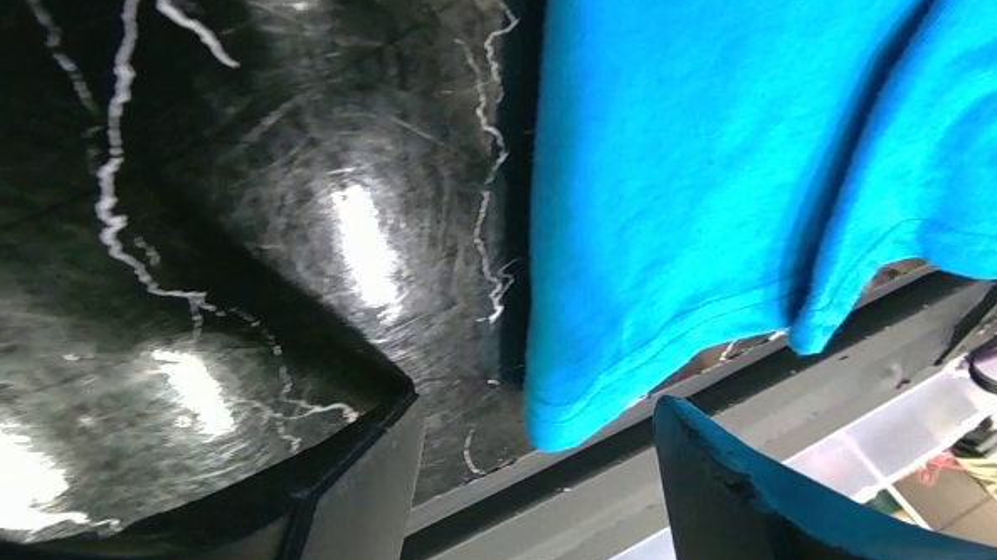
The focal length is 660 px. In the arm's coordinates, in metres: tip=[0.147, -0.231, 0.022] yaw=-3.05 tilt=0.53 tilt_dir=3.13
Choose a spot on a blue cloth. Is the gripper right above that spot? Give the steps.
Blue cloth: pixel (794, 101)
Spot straight below the gripper: (530, 401)
Offset right in the picture: about 0.063 m
Offset up in the picture: about 0.054 m
Picture right, in the arm's axes = (cos(yaw), sin(yaw)) = (cos(-3.05), sin(-3.05)) = (-0.996, -0.091)
Picture up, in the arm's axes = (-sin(yaw), cos(yaw)) = (0.091, -0.996)
Move = offset right * picture right + offset up * picture up = 0.063 * (-0.996, -0.091) + 0.054 * (0.091, -0.996) = (-0.058, -0.060) m
Goal = tip + move = (0.147, -0.231) + (-0.058, -0.060) = (0.089, -0.291) m
Length of the move = sqrt((-0.058)^2 + (-0.060)^2) = 0.083 m
Lined up (within 0.02 m)? 0.083 >= 0.02, so no
